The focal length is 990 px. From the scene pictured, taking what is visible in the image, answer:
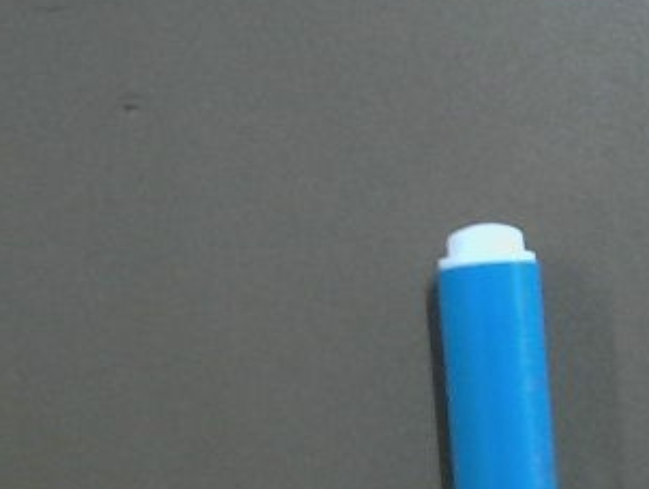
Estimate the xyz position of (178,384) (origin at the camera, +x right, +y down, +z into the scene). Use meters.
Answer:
(-0.024, 0.023, 0.167)

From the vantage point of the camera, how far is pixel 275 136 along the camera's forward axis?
0.169 meters

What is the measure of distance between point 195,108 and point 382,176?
0.034 m

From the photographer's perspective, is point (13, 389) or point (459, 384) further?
point (13, 389)

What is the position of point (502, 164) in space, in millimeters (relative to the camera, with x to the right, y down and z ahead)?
(30, -13, 163)

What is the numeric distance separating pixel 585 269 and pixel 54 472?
0.094 metres

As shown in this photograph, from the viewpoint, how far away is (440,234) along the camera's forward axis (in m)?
0.163

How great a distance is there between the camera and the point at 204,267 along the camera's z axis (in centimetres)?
16.8

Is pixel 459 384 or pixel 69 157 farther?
pixel 69 157

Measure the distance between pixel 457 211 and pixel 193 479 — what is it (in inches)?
2.43

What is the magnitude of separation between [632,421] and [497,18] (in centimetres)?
7.1

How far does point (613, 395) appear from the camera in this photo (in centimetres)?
15.7

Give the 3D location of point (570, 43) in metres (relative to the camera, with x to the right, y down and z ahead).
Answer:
(0.041, -0.034, 0.163)

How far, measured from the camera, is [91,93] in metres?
0.174

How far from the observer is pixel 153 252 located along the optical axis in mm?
169

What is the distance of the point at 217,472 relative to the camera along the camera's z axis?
0.539 feet

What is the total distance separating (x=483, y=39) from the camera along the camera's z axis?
16.5cm

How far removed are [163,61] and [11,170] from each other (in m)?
0.031

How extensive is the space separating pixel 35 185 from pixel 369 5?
6.4 cm

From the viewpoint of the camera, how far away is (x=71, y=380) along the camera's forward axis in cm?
16.9
